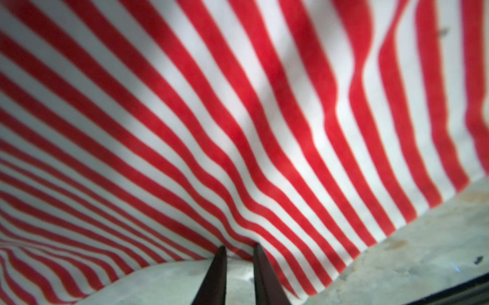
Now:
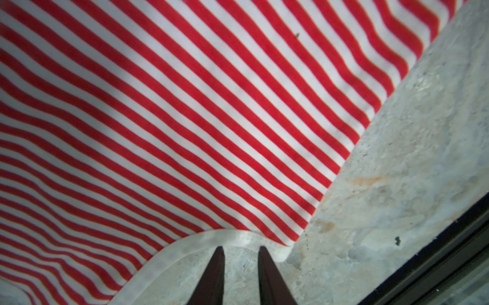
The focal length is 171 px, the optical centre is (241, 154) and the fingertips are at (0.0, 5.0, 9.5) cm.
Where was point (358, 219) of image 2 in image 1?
[442, 238]
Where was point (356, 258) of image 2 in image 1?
[417, 273]
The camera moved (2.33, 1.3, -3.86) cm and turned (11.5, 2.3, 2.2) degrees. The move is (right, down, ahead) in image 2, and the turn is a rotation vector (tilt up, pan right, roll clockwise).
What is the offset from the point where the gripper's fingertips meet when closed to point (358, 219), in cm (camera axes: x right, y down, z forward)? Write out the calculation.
Same point in image 1: (442, 238)
Lens distortion: small
Corrected for the turn = (442, 238) rotated by (-11.5, -2.3, -2.2) degrees = (453, 271)
Shift in x = 453 − 358 = 95 px
Pixels from centre = 453 − 241 = 212 px
Depth = (focal length × move right − pixels from centre × move ahead) / shift = (171 × 2.33 − 212 × (-3.86)) / 95 = (398.43 − (-818.32)) / 95 = 1216.75 / 95 = 12.8 cm
Right of the camera ≈ 8.8 cm
Down from the camera ≈ 4.5 cm
From the fingertips = (right, down, depth) − fingertips = (8.8, 4.5, 12.8) − (0.0, 5.0, 9.5) = (8.8, -0.5, 3.3) cm
Would closing now pinch that exact spot? no
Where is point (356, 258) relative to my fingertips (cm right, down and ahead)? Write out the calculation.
Same point in image 1: (417, 273)
Lens distortion: small
Corrected for the turn = (417, 273) rotated by (-11.5, -2.3, -2.2) degrees = (438, 317)
Shift in x = 438 − 356 = 82 px
Pixels from centre = 438 − 241 = 197 px
Depth = (focal length × move right − pixels from centre × move ahead) / shift = (171 × 2.33 − 197 × (-3.86)) / 82 = (398.43 − (-760.42)) / 82 = 1158.85 / 82 = 14.1 cm
Right of the camera ≈ 9.5 cm
Down from the camera ≈ 8.1 cm
From the fingertips = (right, down, depth) − fingertips = (9.5, 8.1, 14.1) − (0.0, 5.0, 9.5) = (9.5, 3.1, 4.6) cm
Would closing now pinch that exact spot? no
